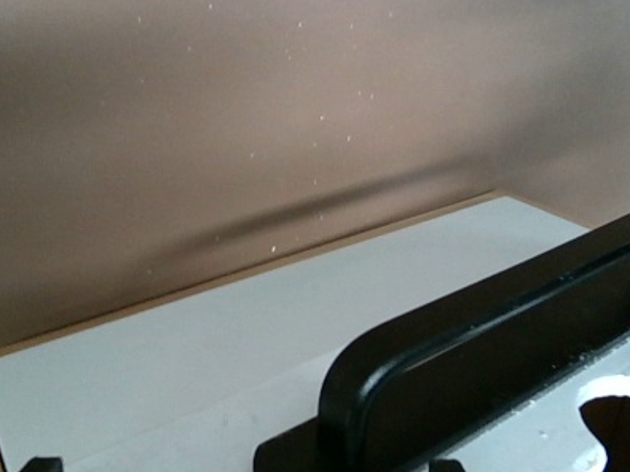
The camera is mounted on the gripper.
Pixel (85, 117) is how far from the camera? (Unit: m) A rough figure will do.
Maybe 0.24 m.

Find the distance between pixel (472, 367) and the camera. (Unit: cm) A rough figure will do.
21 cm.

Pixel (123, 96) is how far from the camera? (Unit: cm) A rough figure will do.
Somewhere near 25 cm.

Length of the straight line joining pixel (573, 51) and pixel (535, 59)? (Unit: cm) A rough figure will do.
roughly 4 cm

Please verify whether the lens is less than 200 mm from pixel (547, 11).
no

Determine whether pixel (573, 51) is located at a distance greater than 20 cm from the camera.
yes

